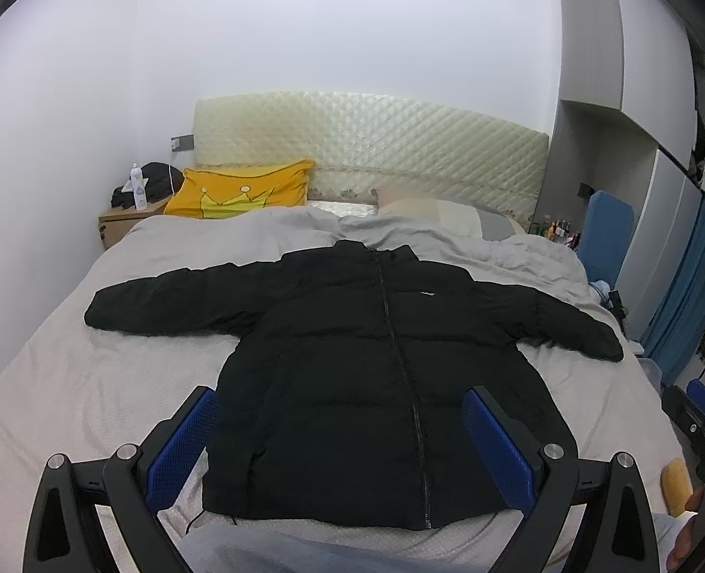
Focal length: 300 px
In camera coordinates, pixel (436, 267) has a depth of 75.4 centimetres.
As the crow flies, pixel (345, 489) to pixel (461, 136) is 140.0 centimetres.
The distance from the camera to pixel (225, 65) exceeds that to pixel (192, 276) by 48.5 centimetres.
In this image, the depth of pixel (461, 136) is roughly 119.0 centimetres.
